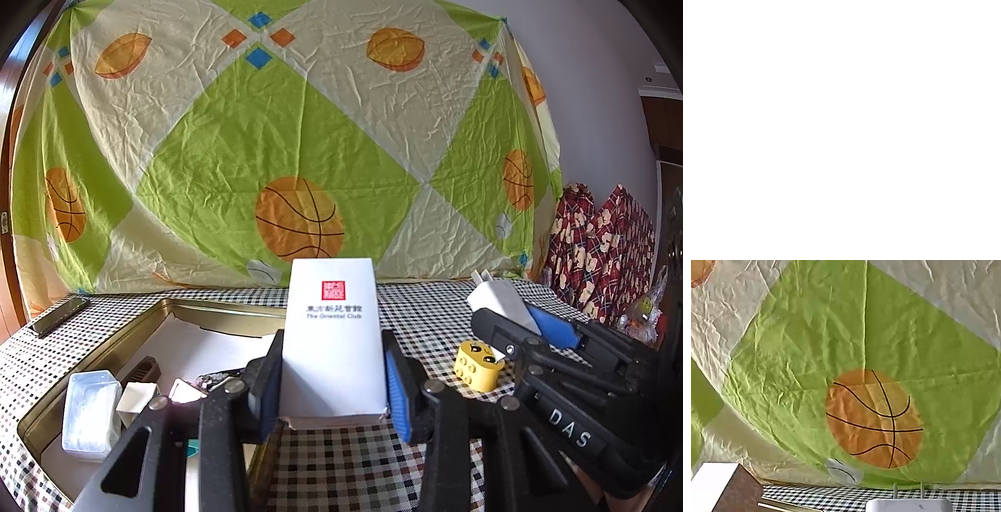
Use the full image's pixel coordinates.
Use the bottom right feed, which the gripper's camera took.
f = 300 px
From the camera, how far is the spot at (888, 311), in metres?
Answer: approx. 0.443 metres
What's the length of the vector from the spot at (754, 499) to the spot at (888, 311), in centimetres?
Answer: approx. 36.2 centimetres
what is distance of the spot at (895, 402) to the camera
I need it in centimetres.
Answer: approx. 44.0 centimetres
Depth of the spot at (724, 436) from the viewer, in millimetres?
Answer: approx. 569 millimetres
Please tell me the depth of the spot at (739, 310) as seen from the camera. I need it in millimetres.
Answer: approx. 525 millimetres
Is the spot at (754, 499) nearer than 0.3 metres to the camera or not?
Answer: yep
